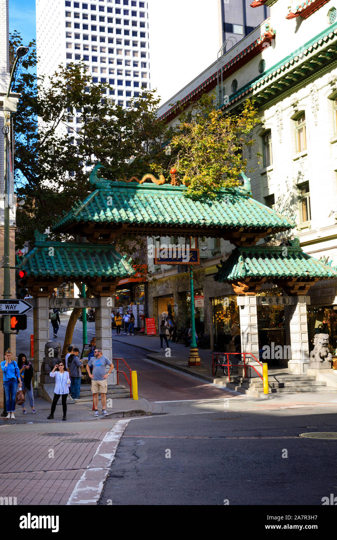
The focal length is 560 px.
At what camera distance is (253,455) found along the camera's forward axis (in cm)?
967

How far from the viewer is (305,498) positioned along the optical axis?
6.89 m

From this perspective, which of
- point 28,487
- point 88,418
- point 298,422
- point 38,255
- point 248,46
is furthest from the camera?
point 248,46

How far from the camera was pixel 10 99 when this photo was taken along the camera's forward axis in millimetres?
17531

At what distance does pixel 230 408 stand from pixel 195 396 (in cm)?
339

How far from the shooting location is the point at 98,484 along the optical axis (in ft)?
25.9

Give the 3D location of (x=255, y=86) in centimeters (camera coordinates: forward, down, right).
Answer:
(3053, -995, 469)

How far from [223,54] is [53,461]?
34321mm

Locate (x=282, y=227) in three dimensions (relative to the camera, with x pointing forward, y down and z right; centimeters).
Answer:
(2259, -171, 456)

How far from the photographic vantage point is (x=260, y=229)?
22.7m

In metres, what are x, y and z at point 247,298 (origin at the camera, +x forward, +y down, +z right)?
(22.42, 1.14, 3.15)

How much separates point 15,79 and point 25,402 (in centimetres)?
1541

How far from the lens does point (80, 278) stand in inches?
805

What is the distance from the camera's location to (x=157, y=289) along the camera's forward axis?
4716 centimetres

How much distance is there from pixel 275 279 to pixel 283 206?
23.9 feet

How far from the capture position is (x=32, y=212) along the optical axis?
29156 millimetres

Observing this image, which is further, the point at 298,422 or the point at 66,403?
the point at 66,403

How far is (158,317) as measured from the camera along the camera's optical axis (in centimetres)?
4812

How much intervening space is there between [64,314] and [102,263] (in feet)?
182

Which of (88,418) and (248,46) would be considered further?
(248,46)

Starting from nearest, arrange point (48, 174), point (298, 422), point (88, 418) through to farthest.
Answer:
1. point (298, 422)
2. point (88, 418)
3. point (48, 174)

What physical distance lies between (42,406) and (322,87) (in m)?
18.7

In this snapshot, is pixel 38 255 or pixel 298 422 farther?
pixel 38 255
